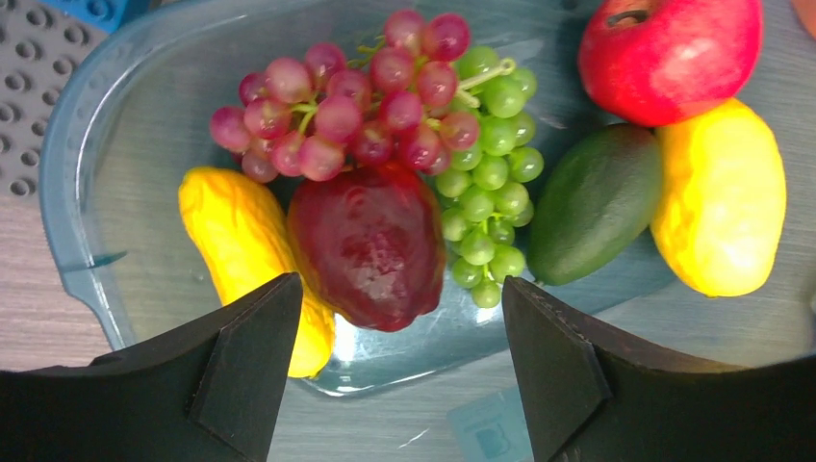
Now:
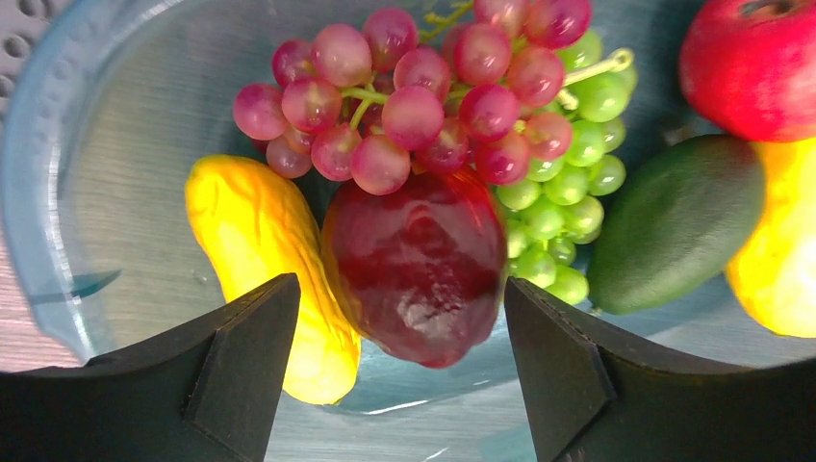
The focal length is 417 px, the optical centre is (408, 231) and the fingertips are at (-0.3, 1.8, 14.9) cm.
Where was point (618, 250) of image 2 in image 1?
[546, 227]
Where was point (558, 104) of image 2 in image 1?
[464, 104]
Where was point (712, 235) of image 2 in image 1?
[615, 203]
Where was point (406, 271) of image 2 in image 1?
[350, 242]
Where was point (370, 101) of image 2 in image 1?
[312, 113]
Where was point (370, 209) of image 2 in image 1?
[319, 196]
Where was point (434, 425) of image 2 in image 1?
[413, 407]
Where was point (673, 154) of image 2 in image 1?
[583, 142]
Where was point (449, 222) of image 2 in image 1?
[380, 201]
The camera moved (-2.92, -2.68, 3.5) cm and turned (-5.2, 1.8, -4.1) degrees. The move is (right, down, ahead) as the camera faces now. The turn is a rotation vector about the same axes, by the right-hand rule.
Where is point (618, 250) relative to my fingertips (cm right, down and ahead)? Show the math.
Same point in image 1: (546, 227)
Lens distortion: small
Without the rotation = (546, 227) rotated by (5.2, -1.8, 4.1) degrees = (533, 199)
Shift in x = 533 − 618 = -85 px
Pixels from centre = 533 − 408 = 125 px
Depth = (focal length × move right − pixels from centre × move ahead) ÷ shift = (417 × (-2.92) − 125 × 3.5) ÷ (-85) = (-1217.64 − 437.5) ÷ (-85) = -1655.14 ÷ (-85) = 19.5 cm
Right of the camera = (x − centre x) × depth ÷ focal length = (618 − 408) × 19.5 ÷ 417 = 9.8 cm
Down from the camera = (y − centre y) × depth ÷ focal length = (250 − 231) × 19.5 ÷ 417 = 0.9 cm
Offset = (right, down, depth) − fingertips = (9.8, 0.9, 19.5) − (-0.3, 1.8, 14.9) = (10.1, -0.9, 4.6) cm
If I closed now, would that point be between the fingertips? no
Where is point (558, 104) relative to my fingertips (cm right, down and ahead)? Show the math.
Same point in image 1: (464, 104)
Lens distortion: small
Without the rotation = (464, 104) rotated by (5.2, -1.8, 4.1) degrees = (463, 66)
Shift in x = 463 − 558 = -95 px
Pixels from centre = 463 − 408 = 55 px
Depth = (focal length × move right − pixels from centre × move ahead) ÷ shift = (417 × (-2.92) − 55 × 3.5) ÷ (-95) = (-1217.64 − 192.5) ÷ (-95) = -1410.14 ÷ (-95) = 14.8 cm
Right of the camera = (x − centre x) × depth ÷ focal length = (558 − 408) × 14.8 ÷ 417 = 5.3 cm
Down from the camera = (y − centre y) × depth ÷ focal length = (104 − 231) × 14.8 ÷ 417 = -4.5 cm
Offset = (right, down, depth) − fingertips = (5.3, -4.5, 14.8) − (-0.3, 1.8, 14.9) = (5.6, -6.3, -0.1) cm
If I closed now, would that point be between the fingertips? no
